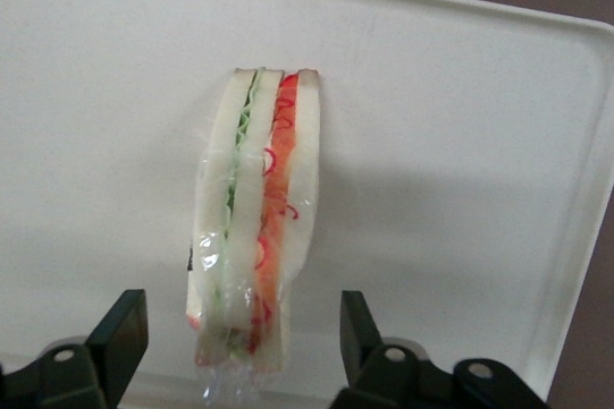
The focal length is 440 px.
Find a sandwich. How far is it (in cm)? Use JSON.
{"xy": [254, 227], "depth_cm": 17.1}
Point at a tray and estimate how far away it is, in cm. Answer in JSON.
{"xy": [49, 112], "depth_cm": 24.0}
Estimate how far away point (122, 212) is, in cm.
24.9
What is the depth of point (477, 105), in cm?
23.6
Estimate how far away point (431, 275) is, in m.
0.25
